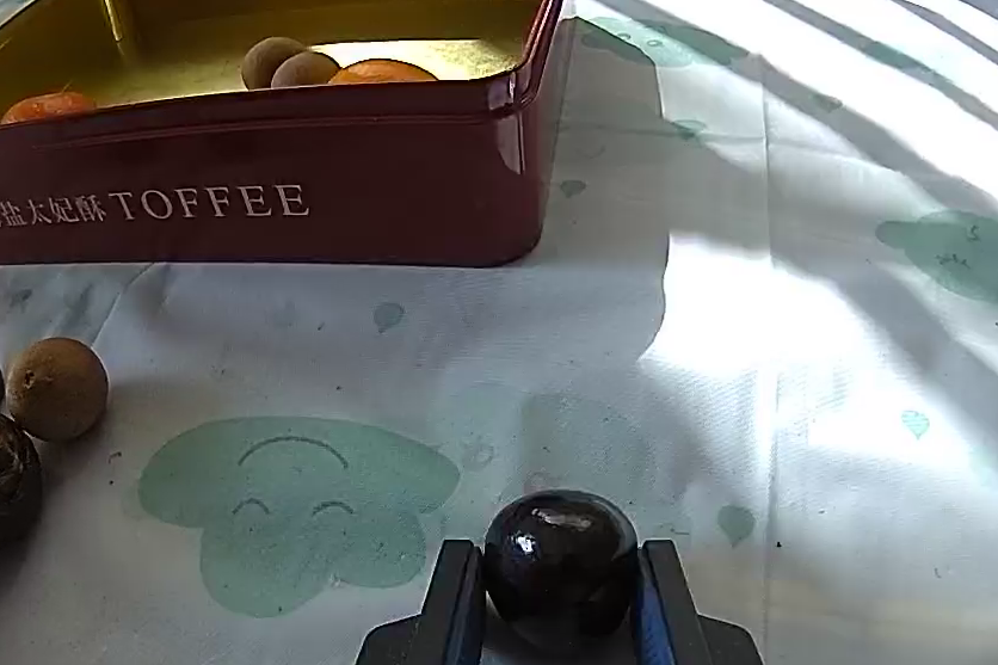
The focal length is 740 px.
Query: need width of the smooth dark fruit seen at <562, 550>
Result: 24 mm
